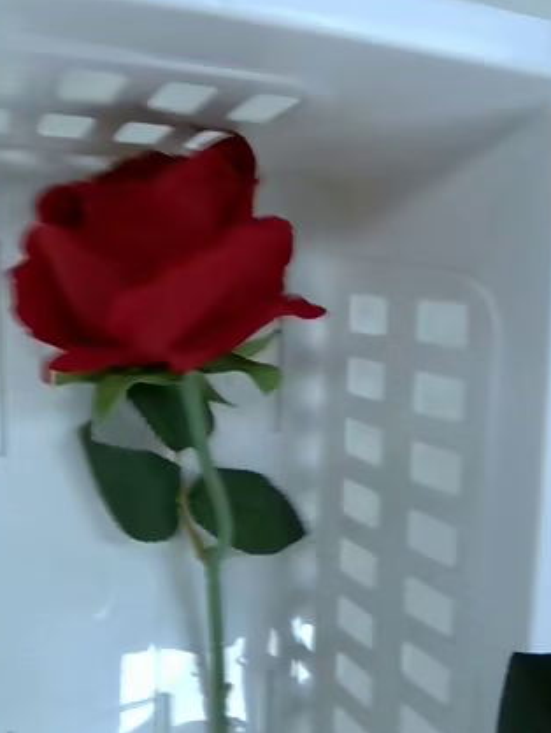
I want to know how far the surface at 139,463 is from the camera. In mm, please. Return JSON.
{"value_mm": 244}
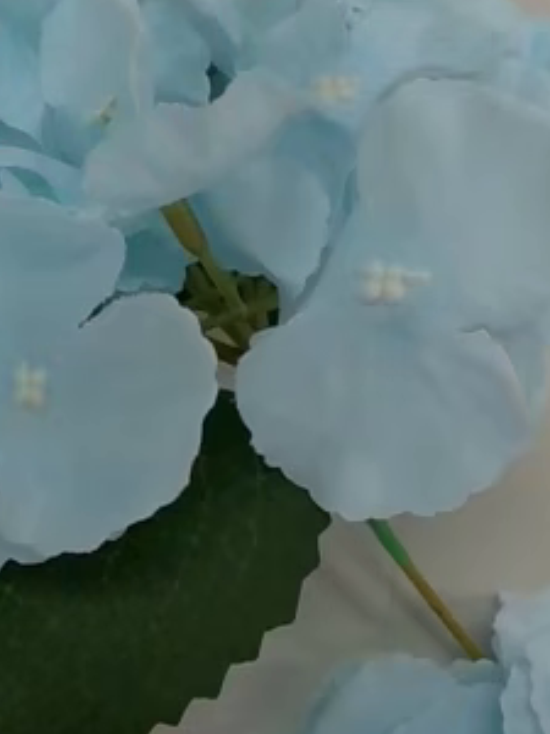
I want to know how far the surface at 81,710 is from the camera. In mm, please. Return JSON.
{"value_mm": 130}
